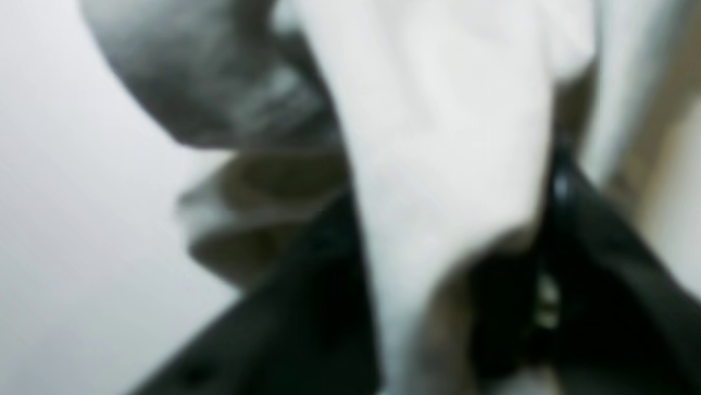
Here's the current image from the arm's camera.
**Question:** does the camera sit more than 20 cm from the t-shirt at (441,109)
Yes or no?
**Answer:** No.

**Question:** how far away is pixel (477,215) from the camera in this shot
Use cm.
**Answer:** 8.8 cm.

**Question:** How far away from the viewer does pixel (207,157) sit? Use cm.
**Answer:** 18.9 cm.

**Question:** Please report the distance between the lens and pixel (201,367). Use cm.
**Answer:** 6.9 cm.

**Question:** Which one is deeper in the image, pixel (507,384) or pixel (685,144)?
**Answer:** Pixel (685,144).

